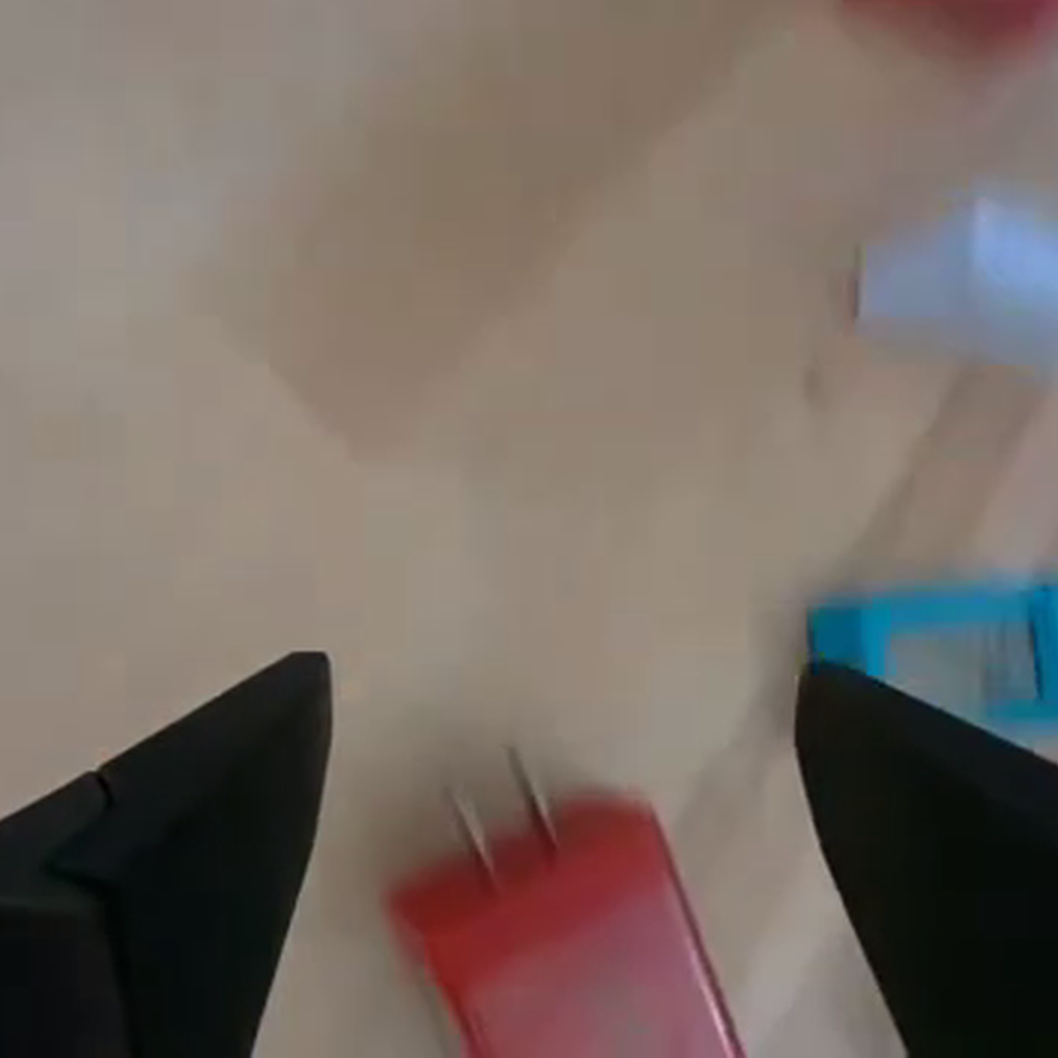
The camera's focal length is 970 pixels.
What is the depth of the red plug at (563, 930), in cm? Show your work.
Actual span ~ 4.5 cm
Edge pixels: (435, 977), (679, 889)
Span in pixels = sqrt((679 - 435)**2 + (977 - 889)**2) = 259 px
Depth = focal length * actual span / span in pixels = 970 * 4.5 / 259 = 16.9 cm
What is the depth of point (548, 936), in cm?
15.7
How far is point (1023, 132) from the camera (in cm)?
26.0
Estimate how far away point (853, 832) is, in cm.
9.1
